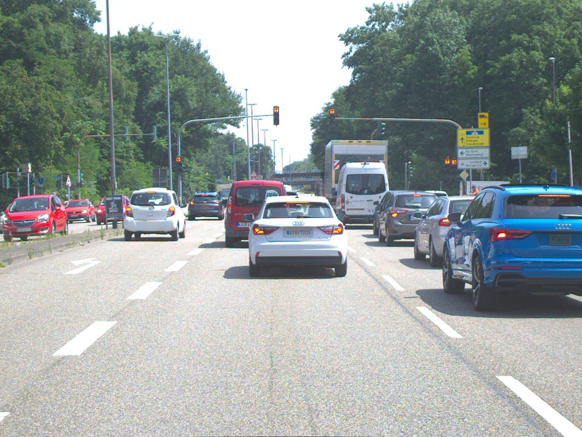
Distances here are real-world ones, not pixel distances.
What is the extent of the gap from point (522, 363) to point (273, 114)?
65.6m

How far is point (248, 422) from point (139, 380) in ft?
6.79

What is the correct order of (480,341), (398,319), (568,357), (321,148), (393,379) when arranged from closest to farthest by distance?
1. (393,379)
2. (568,357)
3. (480,341)
4. (398,319)
5. (321,148)

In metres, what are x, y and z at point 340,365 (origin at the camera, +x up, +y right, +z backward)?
(-1.29, 0.43, -10.99)

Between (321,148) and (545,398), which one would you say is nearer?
(545,398)

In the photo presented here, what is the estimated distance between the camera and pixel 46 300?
17356mm

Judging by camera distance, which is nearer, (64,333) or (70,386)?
(70,386)

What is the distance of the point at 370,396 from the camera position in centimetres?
941

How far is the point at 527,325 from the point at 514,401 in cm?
539

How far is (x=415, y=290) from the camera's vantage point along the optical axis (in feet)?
62.2

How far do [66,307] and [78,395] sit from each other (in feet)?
22.7

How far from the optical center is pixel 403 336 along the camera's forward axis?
13.2 meters

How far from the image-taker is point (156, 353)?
11788 mm

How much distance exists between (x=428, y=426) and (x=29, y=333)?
6.29 metres

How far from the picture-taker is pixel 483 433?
7976 mm

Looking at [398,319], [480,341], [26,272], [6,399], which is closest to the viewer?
[6,399]

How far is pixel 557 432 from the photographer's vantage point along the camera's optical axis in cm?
794

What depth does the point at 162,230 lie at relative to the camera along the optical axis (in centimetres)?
3645

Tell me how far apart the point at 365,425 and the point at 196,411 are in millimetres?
1245

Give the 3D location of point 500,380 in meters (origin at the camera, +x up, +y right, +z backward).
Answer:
(-1.31, 1.70, -10.14)

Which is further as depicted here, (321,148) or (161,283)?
(321,148)

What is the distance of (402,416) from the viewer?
857cm

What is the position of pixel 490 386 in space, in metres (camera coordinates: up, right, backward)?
(-1.33, 1.59, -9.95)
